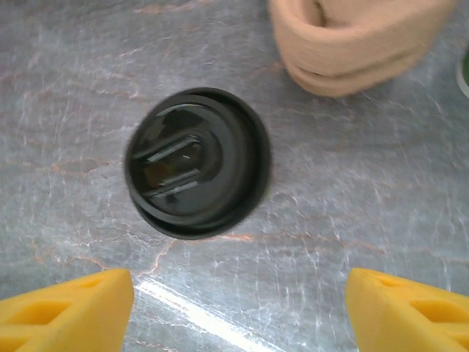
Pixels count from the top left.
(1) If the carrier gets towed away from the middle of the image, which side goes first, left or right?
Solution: Right
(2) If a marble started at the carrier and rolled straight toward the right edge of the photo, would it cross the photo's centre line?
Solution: No
